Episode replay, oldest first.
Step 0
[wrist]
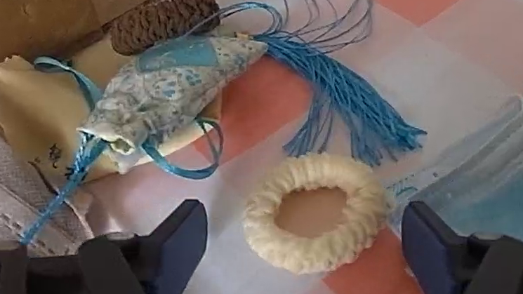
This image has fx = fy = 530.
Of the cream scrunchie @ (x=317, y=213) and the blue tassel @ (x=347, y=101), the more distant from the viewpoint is the blue tassel.
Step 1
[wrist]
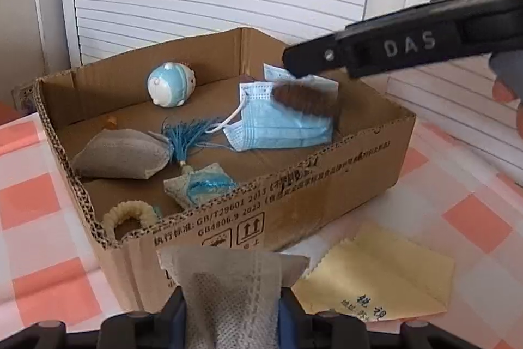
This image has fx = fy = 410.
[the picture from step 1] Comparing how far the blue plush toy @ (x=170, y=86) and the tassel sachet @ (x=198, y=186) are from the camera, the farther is the blue plush toy.
